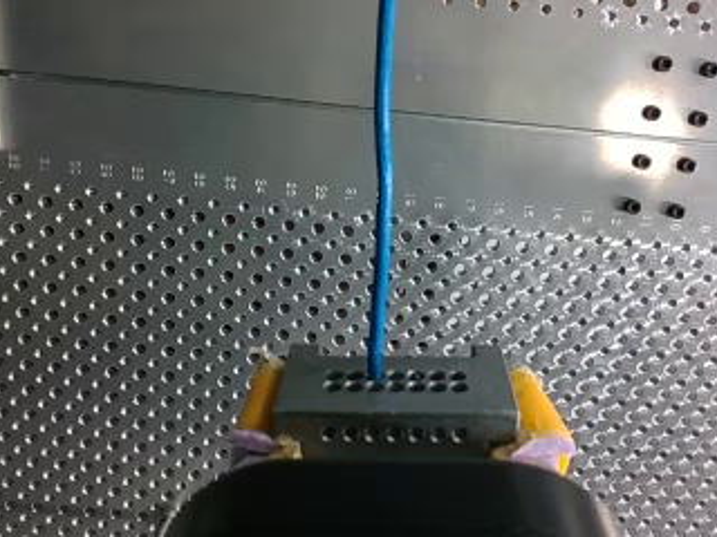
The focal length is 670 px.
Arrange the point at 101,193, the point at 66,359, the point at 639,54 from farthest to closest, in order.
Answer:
the point at 66,359, the point at 101,193, the point at 639,54

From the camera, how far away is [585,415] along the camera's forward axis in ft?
1.61

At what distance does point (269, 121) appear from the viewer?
439 millimetres

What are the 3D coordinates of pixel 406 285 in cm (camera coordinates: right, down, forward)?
(3.3, 1.2, 46.6)

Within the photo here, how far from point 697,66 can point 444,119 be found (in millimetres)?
161

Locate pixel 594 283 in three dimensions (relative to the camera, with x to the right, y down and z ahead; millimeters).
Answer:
(164, 10, 461)

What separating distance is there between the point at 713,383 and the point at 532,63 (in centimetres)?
26.5

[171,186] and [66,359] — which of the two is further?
[66,359]

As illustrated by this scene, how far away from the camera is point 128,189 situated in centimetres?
45.4

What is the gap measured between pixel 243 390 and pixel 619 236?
0.940 ft

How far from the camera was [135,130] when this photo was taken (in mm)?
443

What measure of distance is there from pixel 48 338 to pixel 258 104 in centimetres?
22.5

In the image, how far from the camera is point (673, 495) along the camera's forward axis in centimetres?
50.7

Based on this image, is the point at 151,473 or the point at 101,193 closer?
the point at 101,193

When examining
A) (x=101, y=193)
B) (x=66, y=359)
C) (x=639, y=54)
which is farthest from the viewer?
(x=66, y=359)

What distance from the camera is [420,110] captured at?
433mm

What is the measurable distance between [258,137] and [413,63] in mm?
109

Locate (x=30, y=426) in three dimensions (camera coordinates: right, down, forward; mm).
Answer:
(-241, 116, 507)

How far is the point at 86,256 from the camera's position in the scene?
0.47 m

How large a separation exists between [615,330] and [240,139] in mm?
288

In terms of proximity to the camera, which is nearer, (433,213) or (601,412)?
(433,213)

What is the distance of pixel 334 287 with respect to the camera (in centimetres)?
46.9

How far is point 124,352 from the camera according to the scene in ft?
1.60
